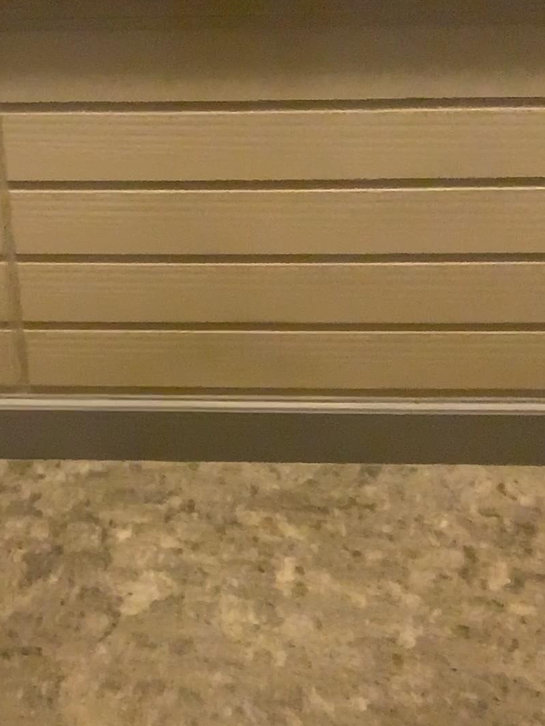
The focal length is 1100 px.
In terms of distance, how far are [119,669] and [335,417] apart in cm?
174

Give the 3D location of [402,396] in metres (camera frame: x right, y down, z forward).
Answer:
(0.57, 0.15, 4.87)

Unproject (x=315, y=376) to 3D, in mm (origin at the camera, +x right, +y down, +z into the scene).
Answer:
(185, 61, 4833)

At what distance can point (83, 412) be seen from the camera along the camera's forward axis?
4882 mm

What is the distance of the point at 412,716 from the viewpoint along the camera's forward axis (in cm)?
339

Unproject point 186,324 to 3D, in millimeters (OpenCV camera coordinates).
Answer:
(-372, -162, 4739)

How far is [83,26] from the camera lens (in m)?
4.25

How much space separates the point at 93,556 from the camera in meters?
4.20

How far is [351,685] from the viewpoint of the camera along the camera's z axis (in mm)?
3525

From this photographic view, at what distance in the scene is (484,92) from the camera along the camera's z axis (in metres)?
4.36

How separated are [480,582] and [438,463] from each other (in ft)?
2.93

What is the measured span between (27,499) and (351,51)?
7.33 ft

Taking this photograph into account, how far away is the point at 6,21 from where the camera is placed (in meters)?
4.24

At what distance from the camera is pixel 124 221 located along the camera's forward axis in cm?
456

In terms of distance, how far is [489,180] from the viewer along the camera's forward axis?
4.49 m
